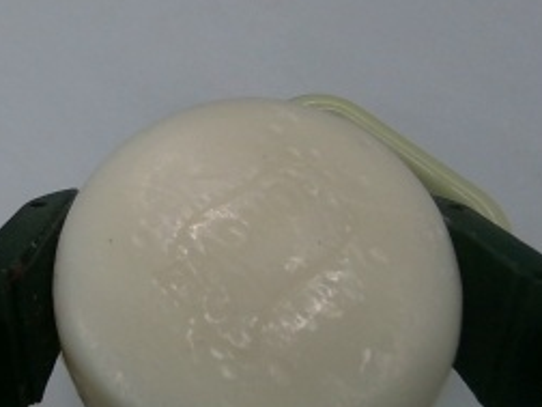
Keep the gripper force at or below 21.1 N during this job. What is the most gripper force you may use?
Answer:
21.1 N
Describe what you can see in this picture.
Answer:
A shiny, cream-white rounded object sits between two dark green gripper jaws, with a pale yellow-green looped strip behind it, against a plain light grey background.
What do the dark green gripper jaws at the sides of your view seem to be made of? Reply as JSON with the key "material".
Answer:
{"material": "plastic"}
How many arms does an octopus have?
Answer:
Eight arms
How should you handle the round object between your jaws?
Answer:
Hold it gently but securely from both sides, since its smooth, shiny surface may be slippery.
Any idea how far the surface at (508, 134) is from the surface at (291, 216)?
Answer:
About 16.3 centimetres.
Distance between the spot located at (259, 278) and the surface at (108, 85) please
Answer:
About 16.5 centimetres.
